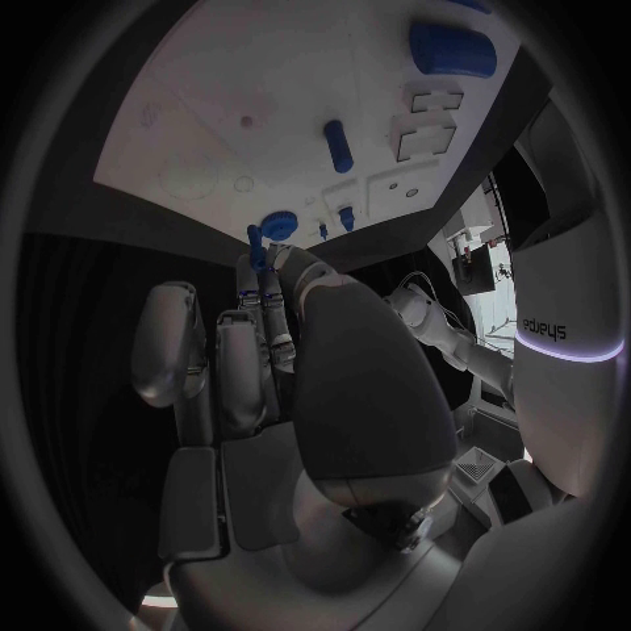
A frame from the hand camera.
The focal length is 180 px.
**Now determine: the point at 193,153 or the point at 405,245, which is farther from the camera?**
The point at 405,245.

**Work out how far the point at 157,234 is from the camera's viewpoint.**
0.180 m from the camera.

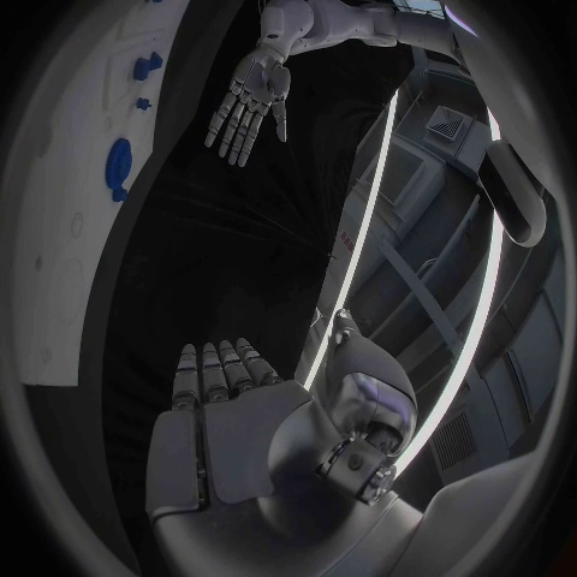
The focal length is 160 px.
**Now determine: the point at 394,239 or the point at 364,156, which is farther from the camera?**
The point at 364,156.

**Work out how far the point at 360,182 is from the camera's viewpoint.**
2.498 m from the camera.

